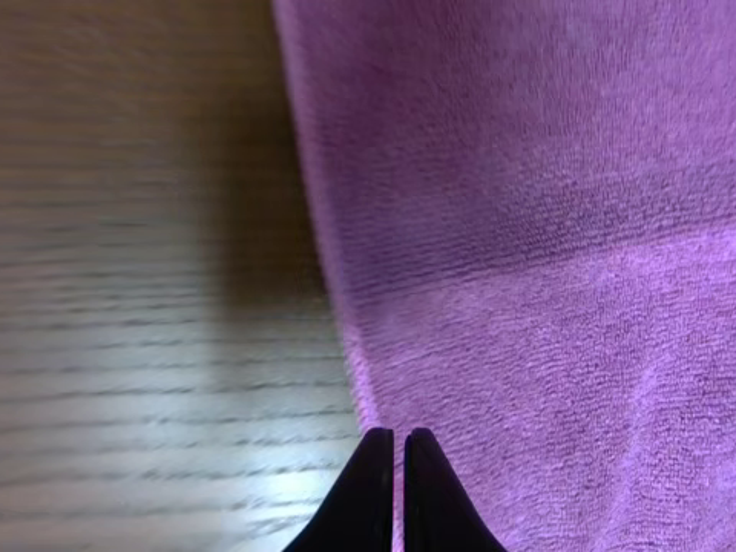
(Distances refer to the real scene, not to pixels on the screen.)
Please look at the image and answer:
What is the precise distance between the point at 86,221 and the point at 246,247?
3.5 centimetres

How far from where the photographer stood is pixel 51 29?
0.356 feet

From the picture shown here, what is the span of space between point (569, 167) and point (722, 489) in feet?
0.395

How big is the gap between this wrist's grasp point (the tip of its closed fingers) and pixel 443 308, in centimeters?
4.9

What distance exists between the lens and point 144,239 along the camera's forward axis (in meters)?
0.119

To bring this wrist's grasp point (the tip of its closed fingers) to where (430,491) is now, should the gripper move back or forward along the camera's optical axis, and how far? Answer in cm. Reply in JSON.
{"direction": "back", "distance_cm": 2.8}

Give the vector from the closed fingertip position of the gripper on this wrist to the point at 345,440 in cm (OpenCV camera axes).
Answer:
(-1.1, 1.1, 4.2)

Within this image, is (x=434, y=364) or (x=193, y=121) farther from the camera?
(x=434, y=364)

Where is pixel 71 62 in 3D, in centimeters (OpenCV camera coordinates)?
(-6.4, -4.6, 11.0)

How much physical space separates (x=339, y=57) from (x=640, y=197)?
0.090 m

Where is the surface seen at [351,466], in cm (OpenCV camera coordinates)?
(-0.2, 2.9, 7.6)

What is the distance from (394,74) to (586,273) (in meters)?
0.076

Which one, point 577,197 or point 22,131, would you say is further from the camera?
point 577,197

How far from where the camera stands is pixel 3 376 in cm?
12.0

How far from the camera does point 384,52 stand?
0.119 m

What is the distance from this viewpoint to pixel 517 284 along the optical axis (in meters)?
0.136

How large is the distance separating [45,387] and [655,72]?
17.4 cm

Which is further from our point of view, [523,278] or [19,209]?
[523,278]

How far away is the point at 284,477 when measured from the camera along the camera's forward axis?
13.6 centimetres

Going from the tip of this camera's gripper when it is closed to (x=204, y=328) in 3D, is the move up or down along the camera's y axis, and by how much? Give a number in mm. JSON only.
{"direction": "up", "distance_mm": 21}

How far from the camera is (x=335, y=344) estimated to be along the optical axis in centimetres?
13.1

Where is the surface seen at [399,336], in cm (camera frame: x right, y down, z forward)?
(0.9, 1.6, 13.4)

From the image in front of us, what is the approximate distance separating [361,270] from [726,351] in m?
0.119

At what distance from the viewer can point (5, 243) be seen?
11.5cm

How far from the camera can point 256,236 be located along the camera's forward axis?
0.123 meters
